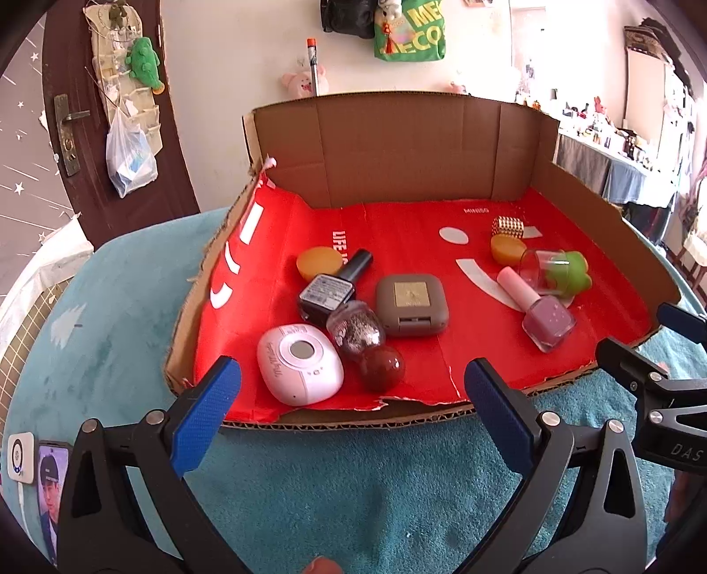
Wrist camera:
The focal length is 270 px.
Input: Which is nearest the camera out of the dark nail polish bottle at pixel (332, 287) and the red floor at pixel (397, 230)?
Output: the dark nail polish bottle
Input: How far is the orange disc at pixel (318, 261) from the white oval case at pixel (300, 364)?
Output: approximately 0.102 meters
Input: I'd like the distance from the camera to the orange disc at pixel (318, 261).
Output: approximately 0.220 meters
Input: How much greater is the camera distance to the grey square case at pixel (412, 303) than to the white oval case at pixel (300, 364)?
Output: approximately 0.037 meters
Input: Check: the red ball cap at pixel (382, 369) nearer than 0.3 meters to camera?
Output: yep
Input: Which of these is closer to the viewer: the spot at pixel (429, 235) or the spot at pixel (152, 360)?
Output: the spot at pixel (152, 360)
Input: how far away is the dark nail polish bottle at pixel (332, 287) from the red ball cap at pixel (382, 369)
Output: approximately 0.072 meters
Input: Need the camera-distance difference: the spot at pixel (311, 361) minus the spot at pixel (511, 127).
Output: approximately -0.111 meters
